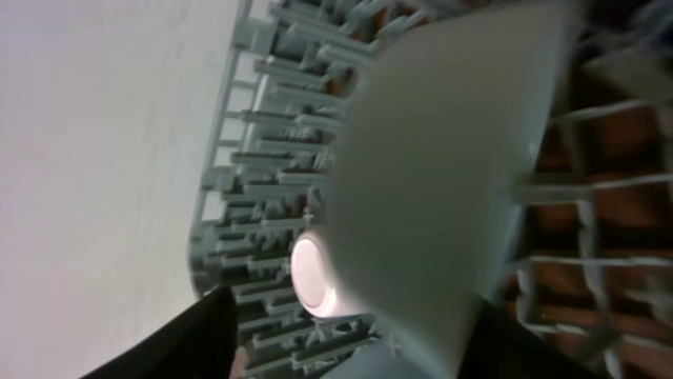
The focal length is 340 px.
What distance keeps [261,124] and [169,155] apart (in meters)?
0.17

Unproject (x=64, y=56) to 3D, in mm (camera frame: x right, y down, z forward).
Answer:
(-296, -145, 372)

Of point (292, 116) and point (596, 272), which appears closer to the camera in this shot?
point (596, 272)

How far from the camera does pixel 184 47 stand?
0.42 m

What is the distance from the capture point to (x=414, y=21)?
265mm

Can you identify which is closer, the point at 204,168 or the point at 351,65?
the point at 351,65

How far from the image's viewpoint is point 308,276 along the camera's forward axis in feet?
0.70

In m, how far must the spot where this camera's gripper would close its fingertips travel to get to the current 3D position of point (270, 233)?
0.39

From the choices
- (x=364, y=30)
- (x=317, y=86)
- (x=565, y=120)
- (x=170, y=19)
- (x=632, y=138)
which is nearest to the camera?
(x=632, y=138)

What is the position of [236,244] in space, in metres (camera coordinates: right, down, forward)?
(-0.152, 0.089, 0.532)

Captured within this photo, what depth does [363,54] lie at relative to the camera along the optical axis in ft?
1.03

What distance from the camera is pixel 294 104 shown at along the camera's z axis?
39.5cm

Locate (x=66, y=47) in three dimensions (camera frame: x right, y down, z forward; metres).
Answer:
(-0.291, -0.153, 0.369)

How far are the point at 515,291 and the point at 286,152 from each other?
0.30 meters

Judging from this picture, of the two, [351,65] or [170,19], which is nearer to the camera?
[351,65]

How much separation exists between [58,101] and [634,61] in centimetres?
52.1

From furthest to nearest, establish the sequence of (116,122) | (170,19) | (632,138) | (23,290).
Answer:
(23,290) > (116,122) > (170,19) > (632,138)

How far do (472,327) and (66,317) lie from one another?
28.40 inches

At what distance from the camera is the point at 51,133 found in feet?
1.34

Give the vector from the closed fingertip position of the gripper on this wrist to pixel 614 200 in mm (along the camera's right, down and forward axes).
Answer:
(143, -28, 77)

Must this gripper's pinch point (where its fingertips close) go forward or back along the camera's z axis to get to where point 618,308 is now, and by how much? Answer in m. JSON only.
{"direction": "forward", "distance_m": 0.078}

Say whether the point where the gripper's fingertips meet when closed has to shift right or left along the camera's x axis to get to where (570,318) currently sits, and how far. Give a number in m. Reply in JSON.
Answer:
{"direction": "right", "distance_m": 0.134}

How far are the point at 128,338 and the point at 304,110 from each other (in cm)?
60.9

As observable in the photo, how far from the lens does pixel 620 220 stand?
170 mm

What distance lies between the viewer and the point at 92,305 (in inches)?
23.03

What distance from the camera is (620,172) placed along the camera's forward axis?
16.9cm

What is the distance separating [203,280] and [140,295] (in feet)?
0.73
